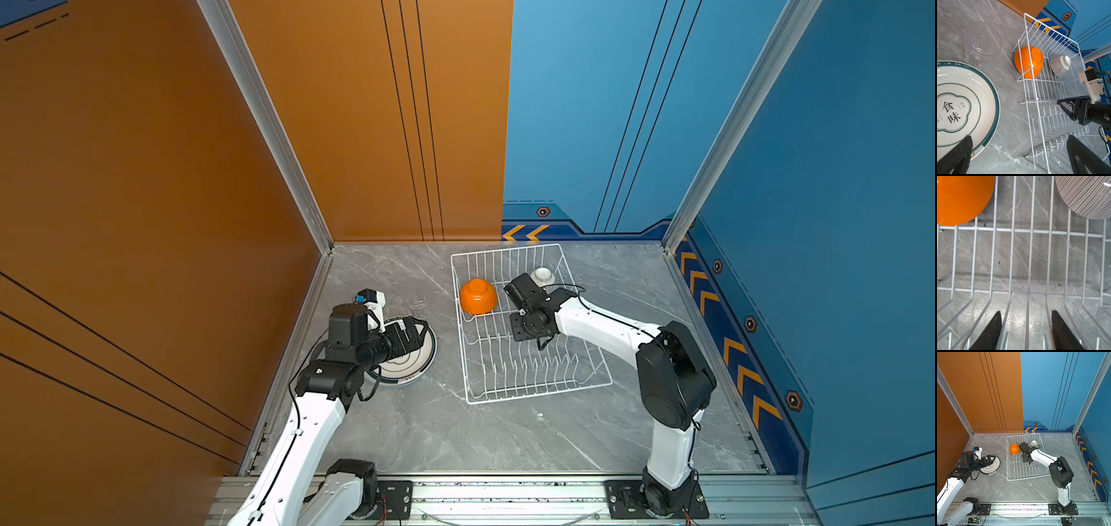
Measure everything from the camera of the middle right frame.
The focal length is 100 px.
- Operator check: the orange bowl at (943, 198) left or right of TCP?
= left
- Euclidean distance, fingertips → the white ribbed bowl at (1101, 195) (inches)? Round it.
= 6
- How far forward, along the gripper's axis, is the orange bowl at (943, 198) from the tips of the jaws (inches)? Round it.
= 2
